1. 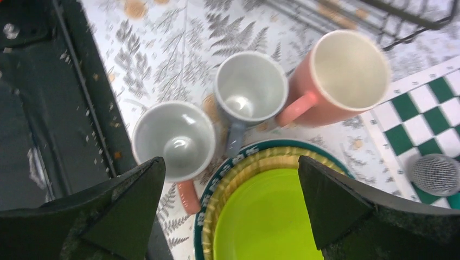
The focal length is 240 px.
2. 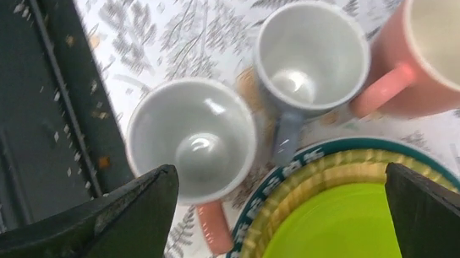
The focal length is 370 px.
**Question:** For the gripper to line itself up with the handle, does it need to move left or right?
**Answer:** right

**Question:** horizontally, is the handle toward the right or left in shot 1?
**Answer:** right

